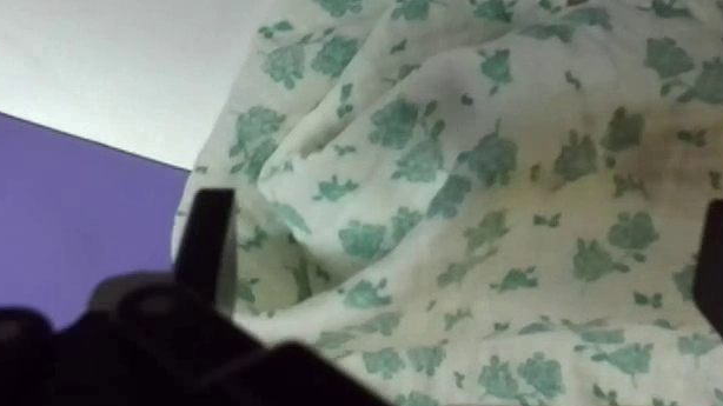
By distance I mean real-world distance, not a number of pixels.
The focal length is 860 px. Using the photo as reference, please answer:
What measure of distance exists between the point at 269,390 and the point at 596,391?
22.4 cm

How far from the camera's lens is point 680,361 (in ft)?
0.959

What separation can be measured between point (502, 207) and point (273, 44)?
0.090m

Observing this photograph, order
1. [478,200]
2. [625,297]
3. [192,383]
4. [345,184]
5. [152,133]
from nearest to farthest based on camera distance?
[192,383], [478,200], [345,184], [625,297], [152,133]

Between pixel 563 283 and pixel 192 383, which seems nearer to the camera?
pixel 192 383

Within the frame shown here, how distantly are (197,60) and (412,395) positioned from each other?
0.132 metres

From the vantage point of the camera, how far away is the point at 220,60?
0.274 m

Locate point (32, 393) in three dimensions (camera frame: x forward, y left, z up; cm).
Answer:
(9.8, 3.7, -2.1)

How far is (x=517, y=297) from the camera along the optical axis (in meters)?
0.248

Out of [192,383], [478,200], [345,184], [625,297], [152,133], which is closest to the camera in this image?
[192,383]

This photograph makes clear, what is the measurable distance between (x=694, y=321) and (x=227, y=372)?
0.693 feet

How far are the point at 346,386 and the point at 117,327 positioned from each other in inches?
1.39

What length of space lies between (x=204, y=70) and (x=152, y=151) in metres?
0.032

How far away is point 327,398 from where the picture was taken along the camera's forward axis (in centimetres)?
9.2

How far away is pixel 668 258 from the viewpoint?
255 millimetres

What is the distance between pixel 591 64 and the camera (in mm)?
226

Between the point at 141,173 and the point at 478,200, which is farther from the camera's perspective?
the point at 141,173

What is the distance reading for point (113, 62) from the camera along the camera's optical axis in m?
0.275

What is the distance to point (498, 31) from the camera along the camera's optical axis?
10.12 inches

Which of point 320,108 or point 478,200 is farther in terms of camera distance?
point 320,108

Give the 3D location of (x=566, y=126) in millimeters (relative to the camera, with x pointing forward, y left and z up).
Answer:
(218, -51, 19)

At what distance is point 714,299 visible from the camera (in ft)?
0.530

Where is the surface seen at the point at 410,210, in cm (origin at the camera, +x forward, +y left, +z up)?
(24.2, -1.3, -0.2)
